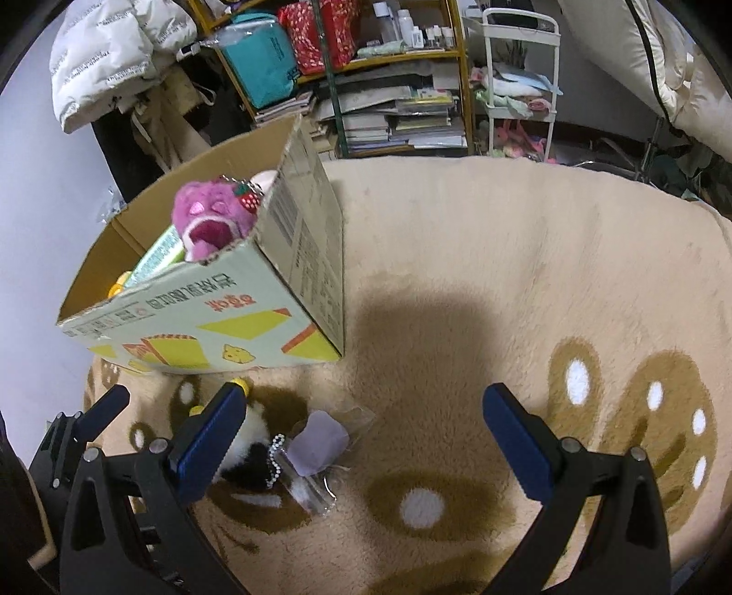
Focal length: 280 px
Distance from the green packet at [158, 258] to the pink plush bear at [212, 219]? 7.4 cm
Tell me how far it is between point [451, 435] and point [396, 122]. 93.2 cm
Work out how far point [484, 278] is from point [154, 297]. 20.5 cm
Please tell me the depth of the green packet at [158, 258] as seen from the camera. 16.1 cm
